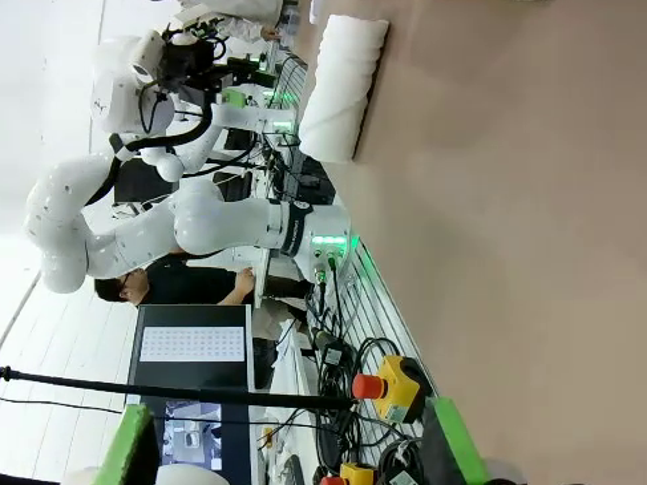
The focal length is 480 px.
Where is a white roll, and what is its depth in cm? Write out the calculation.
Pixel: (343, 69)
Endpoints: (315, 81), (368, 95)
Size in pixels = sqrt((368 - 315)^2 + (95 - 81)^2) = 55 px
Actual size: about 7.5 cm
Distance from the camera = focal length * actual size / size in pixels = 480 * 7.5 / 55 = 65.5 cm
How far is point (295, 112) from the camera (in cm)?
216.0
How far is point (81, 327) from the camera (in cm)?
370.5
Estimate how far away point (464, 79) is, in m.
0.388
